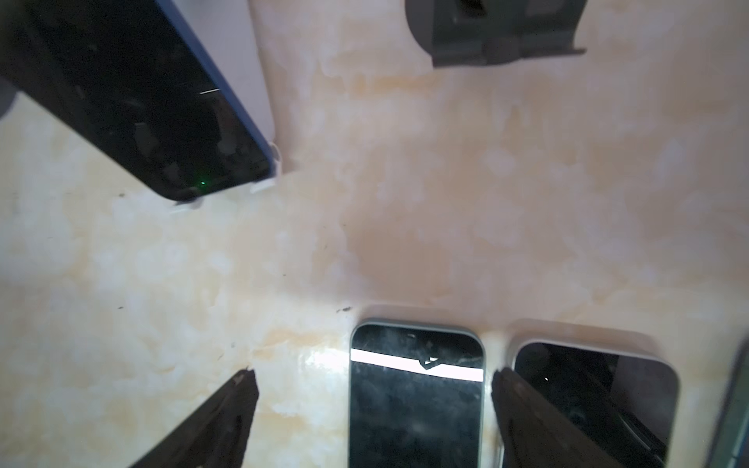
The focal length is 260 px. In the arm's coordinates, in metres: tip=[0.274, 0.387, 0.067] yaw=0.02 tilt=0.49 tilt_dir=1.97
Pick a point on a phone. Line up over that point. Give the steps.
Phone: pixel (417, 366)
Going straight down, the gripper lands at: (386, 333)
Gap right in the picture ≈ 0.017 m
Gap up in the picture ≈ -0.016 m
Picture right, in the arm's axes = (cos(yaw), sin(yaw)) = (cos(0.02), sin(0.02)) = (1.000, 0.020)
Picture up, in the arm's axes = (-sin(yaw), cos(yaw)) = (-0.020, 1.000)
Move = gap right · picture right + gap up · picture up = 0.017 · (1.000, 0.020) + (-0.016) · (-0.020, 1.000) = (0.017, -0.016) m
Goal = tip + move = (0.274, 0.387) + (0.017, -0.016) = (0.291, 0.371) m
Distance to move = √(0.017² + (-0.016)²) = 0.023 m
Lined up already (within 0.02 m)? 0.023 ≥ 0.02, so no
